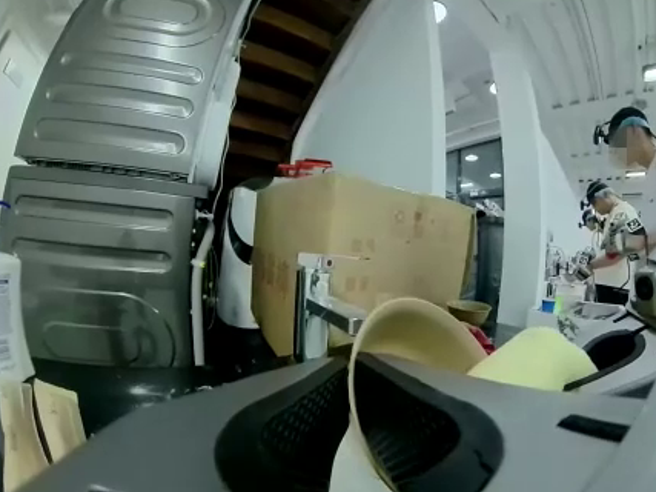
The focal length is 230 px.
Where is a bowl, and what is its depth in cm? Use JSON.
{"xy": [472, 312], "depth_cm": 50.6}
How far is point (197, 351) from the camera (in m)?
0.469
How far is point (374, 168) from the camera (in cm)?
118.5
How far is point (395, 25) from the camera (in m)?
1.100
